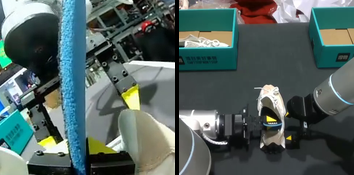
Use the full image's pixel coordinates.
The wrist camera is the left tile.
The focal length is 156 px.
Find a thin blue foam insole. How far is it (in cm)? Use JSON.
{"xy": [73, 38], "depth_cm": 7.1}
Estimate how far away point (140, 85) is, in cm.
47.4
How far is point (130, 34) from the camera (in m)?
2.286
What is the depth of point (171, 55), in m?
1.788
